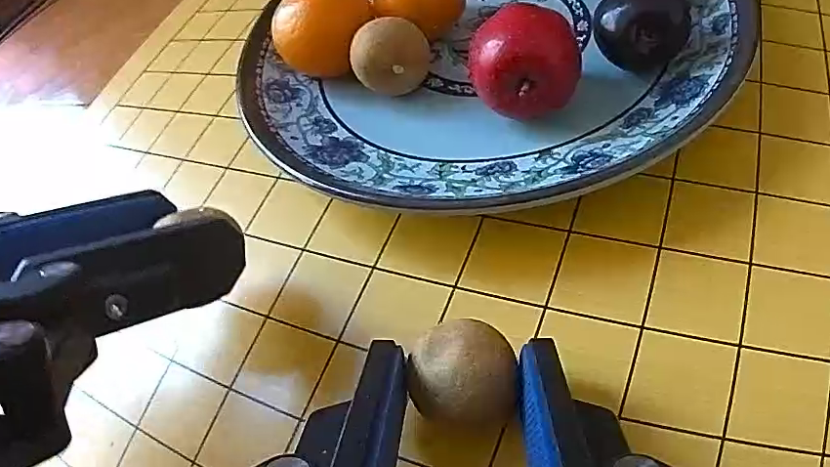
The tan round fruit near (391, 51) is roughly 0.9 in across.
The red fruit near (525, 64) lies at roughly 5.9 in from the camera.
The span of the red fruit near (525, 64) from edge to edge is 1.2 in.
